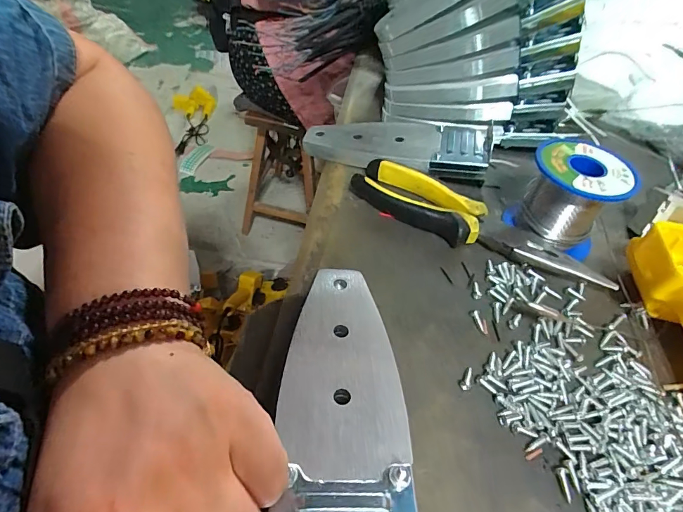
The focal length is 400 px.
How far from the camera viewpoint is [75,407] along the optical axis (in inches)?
5.75

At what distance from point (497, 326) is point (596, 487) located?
3.62 inches

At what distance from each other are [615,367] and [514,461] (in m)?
0.09

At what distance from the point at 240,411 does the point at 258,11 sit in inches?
31.79

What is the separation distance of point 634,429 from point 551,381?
0.04 m

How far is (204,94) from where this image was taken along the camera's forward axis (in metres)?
1.66

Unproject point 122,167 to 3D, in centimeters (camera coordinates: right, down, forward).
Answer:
(-12.3, -5.0, 22.3)

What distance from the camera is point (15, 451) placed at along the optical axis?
13.9cm

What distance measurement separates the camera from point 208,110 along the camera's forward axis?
166.7 cm

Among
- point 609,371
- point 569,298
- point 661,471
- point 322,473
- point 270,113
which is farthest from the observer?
point 270,113

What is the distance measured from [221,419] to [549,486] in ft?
0.52

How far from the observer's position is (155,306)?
0.18m

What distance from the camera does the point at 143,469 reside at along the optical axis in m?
0.12

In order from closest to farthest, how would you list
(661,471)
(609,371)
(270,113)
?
(661,471) → (609,371) → (270,113)

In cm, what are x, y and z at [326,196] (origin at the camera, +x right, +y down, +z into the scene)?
(-1.3, -4.8, 32.3)

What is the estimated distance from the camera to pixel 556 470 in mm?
192

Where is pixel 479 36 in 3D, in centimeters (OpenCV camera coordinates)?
(11.6, -18.5, 33.3)

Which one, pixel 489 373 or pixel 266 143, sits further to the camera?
pixel 266 143

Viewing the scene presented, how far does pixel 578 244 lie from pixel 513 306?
0.09 meters

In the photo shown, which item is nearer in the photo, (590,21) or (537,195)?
(537,195)

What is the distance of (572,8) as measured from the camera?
305mm

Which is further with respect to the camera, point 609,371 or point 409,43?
point 409,43

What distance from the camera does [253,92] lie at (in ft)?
2.96
